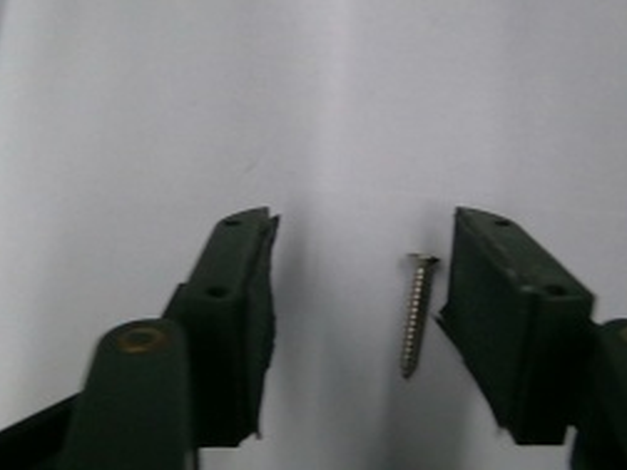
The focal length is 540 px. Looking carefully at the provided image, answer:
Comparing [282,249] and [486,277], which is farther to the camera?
[282,249]

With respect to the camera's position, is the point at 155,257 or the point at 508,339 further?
the point at 155,257

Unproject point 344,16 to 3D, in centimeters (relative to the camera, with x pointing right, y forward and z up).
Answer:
(0.7, 12.4, 4.9)

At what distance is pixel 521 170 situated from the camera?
0.115 m

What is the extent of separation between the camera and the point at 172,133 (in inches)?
4.72

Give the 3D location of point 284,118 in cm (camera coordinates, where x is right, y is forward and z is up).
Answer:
(-0.6, 11.9, 2.6)

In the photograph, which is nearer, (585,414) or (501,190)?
(585,414)

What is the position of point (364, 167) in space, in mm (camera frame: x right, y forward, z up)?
(11, 116, 14)

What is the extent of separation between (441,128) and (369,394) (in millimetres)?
58

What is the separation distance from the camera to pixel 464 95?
11.9 centimetres

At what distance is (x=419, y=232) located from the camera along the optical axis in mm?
113

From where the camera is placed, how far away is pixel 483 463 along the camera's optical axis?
0.104m

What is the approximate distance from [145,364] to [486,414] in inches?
2.85

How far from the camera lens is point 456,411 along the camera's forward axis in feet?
0.347

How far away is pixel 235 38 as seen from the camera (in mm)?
124

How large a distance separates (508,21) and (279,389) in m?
0.095

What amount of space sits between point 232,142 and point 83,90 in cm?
3.6

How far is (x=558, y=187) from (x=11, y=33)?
127 mm

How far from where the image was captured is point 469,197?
0.374 feet

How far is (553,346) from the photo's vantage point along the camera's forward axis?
0.232 feet

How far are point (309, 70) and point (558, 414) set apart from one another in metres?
0.085
